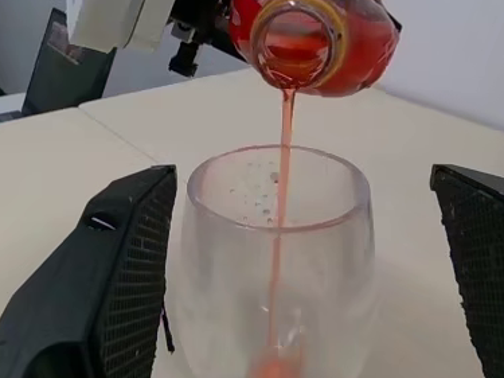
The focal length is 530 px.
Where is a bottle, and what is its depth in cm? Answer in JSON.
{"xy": [317, 36], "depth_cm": 17.1}
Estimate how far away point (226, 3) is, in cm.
20.7
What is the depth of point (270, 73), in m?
0.179
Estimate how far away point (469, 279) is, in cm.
8.7
